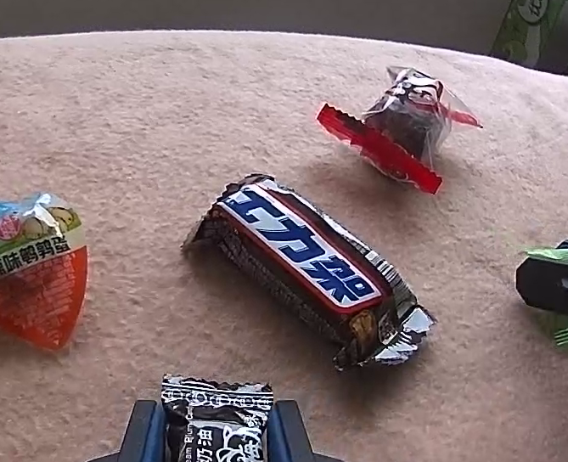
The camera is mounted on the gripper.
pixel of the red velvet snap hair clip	Not in frame.
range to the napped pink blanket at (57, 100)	210 mm.
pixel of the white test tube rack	No white test tube rack in view.
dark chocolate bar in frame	Yes.
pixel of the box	Not in frame.
